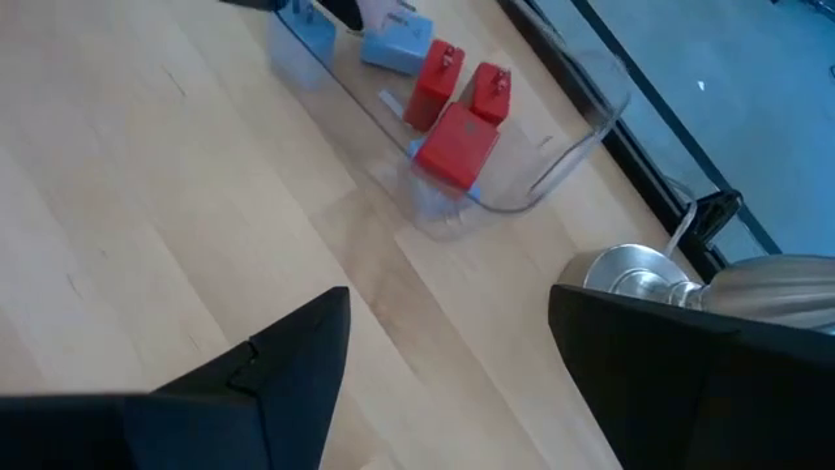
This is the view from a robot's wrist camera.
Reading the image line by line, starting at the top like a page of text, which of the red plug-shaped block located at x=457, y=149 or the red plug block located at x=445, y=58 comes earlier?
the red plug block
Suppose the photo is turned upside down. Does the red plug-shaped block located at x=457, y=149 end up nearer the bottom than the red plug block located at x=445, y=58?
no
